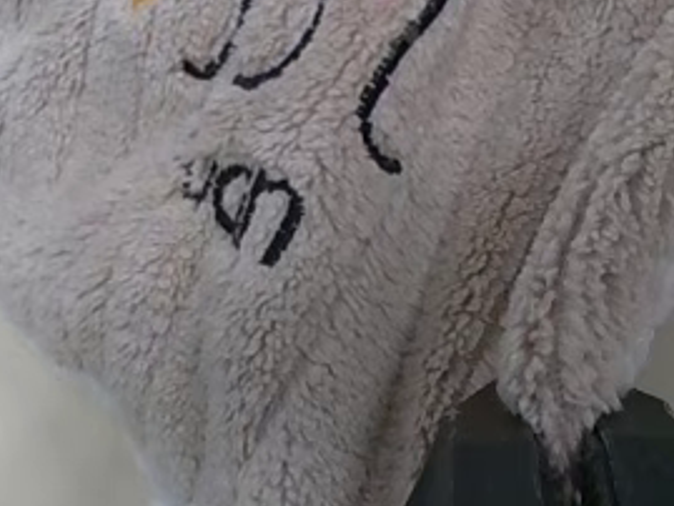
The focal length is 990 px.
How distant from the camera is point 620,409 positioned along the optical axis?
8.3cm

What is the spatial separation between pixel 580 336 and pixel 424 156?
3.3cm

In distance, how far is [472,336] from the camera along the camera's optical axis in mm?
101

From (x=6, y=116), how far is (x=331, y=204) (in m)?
0.072

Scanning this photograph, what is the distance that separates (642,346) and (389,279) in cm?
2.9

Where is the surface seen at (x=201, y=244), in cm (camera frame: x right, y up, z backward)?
(-1.5, 0.1, -11.6)

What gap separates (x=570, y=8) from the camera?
0.361 feet

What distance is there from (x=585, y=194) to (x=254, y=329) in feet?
0.126

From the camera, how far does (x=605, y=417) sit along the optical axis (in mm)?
82

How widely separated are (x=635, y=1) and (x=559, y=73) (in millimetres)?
11

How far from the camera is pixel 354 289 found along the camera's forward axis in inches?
4.18

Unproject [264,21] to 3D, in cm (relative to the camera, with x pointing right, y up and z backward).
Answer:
(-0.8, 2.8, -12.5)

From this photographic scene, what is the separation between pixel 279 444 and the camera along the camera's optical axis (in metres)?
0.104

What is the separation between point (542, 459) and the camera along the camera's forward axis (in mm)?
76

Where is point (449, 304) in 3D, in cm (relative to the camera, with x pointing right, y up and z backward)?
(1.2, -0.6, -10.4)

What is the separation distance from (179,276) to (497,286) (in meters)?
0.037

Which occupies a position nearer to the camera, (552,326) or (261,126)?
(552,326)

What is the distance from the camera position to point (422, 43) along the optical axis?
0.113 m

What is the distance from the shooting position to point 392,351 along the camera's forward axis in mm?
104
